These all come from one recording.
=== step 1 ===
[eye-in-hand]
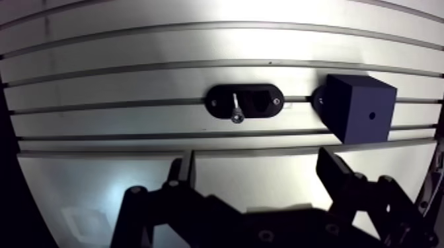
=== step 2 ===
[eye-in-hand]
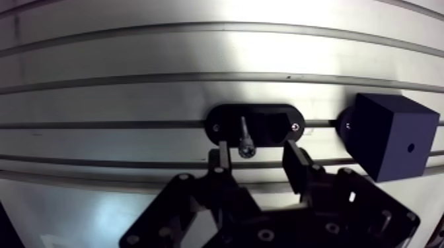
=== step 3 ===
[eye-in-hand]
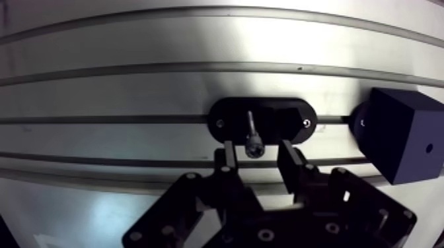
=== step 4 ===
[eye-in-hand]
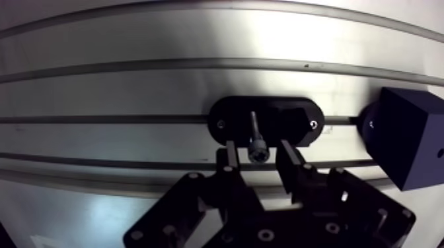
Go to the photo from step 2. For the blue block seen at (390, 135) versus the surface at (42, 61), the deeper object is the surface at (42, 61).
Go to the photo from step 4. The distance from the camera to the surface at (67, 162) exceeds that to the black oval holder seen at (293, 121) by 4.9 centimeters.
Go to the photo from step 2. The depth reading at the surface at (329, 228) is 8.0 centimeters.
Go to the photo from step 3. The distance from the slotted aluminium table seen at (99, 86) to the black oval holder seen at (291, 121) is 18.5 centimeters.
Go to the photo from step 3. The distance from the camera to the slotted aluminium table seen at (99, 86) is 22.7 centimeters.
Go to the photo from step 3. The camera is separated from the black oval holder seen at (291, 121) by 22.2 centimeters.
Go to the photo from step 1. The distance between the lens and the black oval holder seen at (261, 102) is 32.0 centimeters.
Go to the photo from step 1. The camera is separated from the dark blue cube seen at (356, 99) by 26.2 centimeters.
